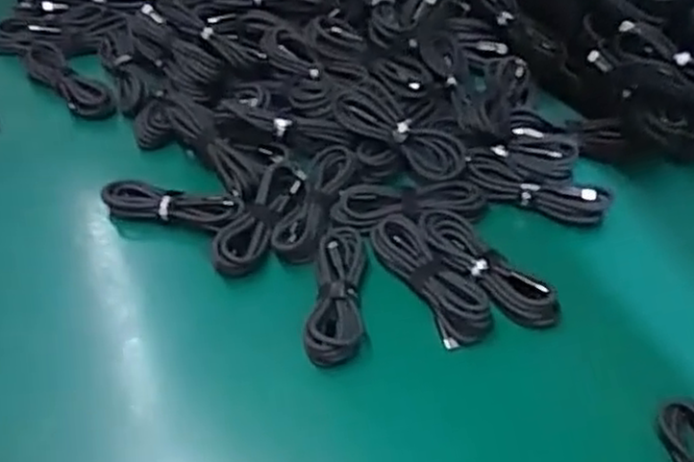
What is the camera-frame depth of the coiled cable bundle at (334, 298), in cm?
49.1
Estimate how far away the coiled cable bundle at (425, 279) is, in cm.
49.8
